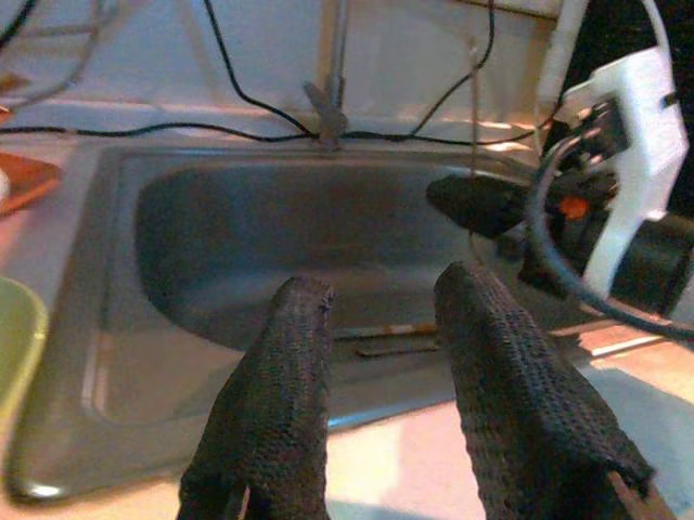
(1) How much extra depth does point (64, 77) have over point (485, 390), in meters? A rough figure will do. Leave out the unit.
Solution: 0.40
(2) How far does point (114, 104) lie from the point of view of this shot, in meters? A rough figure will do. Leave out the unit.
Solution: 0.50
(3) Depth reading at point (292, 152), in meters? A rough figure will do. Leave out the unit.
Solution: 0.55
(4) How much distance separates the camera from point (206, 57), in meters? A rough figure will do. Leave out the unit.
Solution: 0.51
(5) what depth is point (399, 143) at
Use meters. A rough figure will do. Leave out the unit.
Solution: 0.66
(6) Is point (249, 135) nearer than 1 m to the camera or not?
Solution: Yep
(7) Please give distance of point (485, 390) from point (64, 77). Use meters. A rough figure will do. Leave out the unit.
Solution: 0.57
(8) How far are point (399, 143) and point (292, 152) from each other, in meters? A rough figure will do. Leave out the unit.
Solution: 0.19
